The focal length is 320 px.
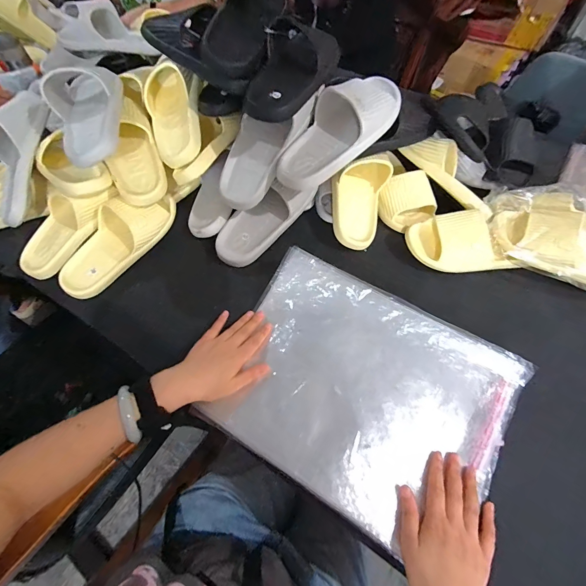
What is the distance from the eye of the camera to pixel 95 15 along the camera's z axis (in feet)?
2.396

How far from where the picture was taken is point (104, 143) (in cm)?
47.9

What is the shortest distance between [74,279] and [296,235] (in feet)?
1.323

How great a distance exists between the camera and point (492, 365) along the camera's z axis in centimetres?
45.7

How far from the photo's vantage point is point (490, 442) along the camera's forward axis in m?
0.425

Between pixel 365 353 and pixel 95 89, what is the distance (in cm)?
69.9

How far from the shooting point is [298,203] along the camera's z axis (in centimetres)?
59.5

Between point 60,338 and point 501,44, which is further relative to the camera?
point 501,44

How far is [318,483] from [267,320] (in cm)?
24.4

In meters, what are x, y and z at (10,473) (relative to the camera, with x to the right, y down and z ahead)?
(-0.289, 0.185, 0.327)

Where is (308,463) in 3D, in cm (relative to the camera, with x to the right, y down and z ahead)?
(2.0, 21.9, 41.0)

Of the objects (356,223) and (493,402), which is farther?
(356,223)

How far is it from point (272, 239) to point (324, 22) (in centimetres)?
89.5

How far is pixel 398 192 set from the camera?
0.632 metres

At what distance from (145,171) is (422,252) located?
52.5cm

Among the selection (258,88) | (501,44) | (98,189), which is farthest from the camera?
(501,44)

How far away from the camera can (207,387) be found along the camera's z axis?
0.440 m

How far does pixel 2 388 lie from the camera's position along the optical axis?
86.8cm

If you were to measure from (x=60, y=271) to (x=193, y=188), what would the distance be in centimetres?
29.0

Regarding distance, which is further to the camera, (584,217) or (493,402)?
(584,217)

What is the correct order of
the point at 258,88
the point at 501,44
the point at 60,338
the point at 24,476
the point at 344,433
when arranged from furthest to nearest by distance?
the point at 501,44
the point at 60,338
the point at 258,88
the point at 344,433
the point at 24,476

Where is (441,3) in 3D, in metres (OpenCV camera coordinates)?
(0.522, -1.018, 1.122)

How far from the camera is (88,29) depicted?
2.362ft
